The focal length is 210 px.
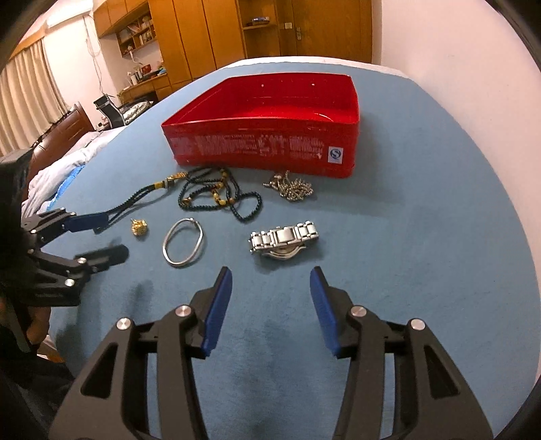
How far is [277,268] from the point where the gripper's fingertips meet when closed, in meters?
0.031

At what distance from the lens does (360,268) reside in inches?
5.96

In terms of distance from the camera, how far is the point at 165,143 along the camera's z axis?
33.1 centimetres

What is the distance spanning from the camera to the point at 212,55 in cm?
162.8

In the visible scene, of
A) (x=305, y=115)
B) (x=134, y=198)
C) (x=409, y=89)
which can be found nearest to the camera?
(x=134, y=198)

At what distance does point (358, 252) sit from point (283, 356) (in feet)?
0.330

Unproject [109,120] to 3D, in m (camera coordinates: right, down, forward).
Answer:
(-1.977, -1.227, 1.721)

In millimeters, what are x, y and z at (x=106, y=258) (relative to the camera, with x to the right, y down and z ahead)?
(-135, 30, 128)

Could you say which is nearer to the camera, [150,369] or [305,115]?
[150,369]

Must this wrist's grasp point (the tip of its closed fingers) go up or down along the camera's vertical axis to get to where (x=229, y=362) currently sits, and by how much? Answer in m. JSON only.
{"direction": "down", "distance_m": 0.061}

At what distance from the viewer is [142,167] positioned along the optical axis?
0.289 meters

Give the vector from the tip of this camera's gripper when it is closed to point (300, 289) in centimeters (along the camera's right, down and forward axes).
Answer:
(2.1, 1.4, 1.8)

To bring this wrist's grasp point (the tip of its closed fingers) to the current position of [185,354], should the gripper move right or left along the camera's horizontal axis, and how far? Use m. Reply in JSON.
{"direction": "left", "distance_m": 0.029}

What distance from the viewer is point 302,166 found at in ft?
0.721

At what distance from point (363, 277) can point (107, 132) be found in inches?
104.14

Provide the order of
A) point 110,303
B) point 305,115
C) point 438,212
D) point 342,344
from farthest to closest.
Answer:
point 305,115, point 438,212, point 110,303, point 342,344

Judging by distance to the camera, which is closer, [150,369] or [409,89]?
[150,369]

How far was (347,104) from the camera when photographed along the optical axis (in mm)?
322

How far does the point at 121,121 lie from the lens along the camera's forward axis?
1662 millimetres

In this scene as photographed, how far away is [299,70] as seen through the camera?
1.986 ft

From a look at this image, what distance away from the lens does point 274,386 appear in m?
0.104

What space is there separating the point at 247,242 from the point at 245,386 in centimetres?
11.7

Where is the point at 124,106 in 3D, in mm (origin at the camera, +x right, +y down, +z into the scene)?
(-1772, -1387, 1747)

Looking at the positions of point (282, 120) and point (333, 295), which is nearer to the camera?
point (333, 295)

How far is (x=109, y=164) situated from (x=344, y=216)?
462mm

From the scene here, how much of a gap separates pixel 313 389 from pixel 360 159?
0.808 ft

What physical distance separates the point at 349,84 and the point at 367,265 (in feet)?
1.051
